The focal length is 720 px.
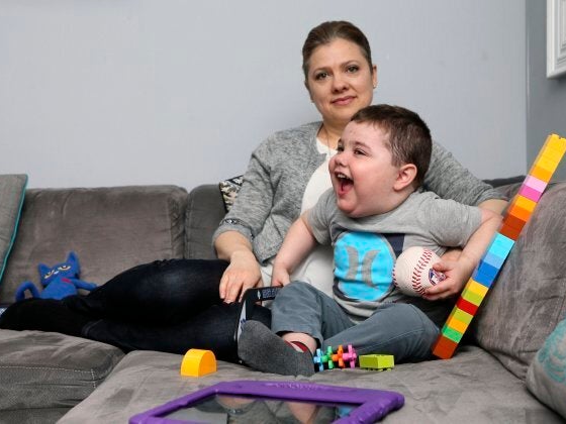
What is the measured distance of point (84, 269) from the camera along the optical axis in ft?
7.19

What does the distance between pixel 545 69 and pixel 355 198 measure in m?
1.08

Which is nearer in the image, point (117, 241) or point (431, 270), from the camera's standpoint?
point (431, 270)

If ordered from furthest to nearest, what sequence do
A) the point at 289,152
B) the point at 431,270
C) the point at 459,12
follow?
the point at 459,12 > the point at 289,152 > the point at 431,270

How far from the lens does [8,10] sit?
2.51 metres

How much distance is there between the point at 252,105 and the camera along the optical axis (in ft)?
8.15

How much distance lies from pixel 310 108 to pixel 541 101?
749 mm

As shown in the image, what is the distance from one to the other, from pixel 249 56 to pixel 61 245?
889 millimetres

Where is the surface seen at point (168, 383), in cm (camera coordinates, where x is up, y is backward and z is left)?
(-29, -121, 19)

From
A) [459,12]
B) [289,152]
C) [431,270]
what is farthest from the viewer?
[459,12]

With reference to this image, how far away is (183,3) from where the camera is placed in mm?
2479

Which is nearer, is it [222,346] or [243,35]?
[222,346]

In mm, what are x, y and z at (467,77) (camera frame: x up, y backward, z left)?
(458, -2466, -627)

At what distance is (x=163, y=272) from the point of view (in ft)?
5.28

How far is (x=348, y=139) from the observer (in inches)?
61.7

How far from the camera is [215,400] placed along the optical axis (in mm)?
1057

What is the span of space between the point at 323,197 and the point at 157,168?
991mm

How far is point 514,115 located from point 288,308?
4.55 feet

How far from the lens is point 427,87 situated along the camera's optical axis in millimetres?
2466

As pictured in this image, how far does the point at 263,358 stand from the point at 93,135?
1475 millimetres

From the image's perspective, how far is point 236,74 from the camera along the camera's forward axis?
2482 mm

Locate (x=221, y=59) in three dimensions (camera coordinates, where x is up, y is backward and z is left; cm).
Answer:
(52, -248, 21)

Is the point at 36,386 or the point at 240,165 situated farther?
the point at 240,165
